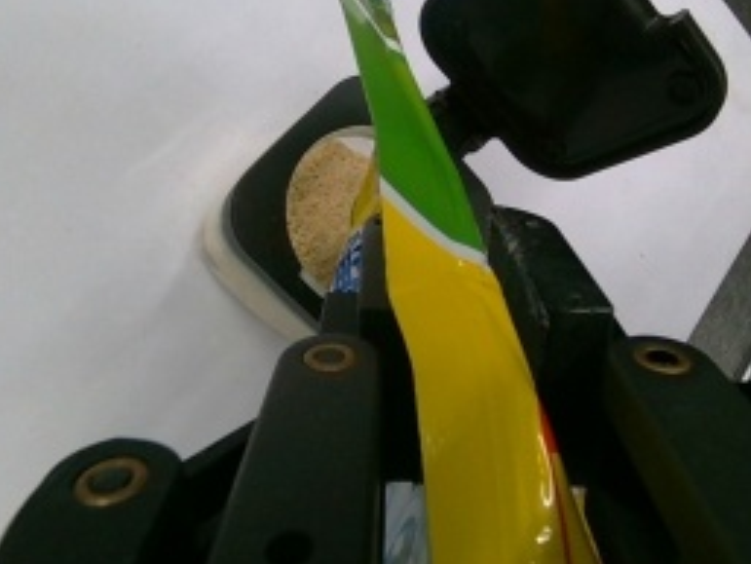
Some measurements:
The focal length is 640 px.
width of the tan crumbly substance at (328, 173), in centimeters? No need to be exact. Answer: My estimate is 2 centimeters.
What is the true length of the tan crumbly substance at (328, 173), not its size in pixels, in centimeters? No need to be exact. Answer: Looks like 4 centimeters.
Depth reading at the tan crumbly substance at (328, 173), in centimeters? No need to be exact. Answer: Roughly 19 centimeters.
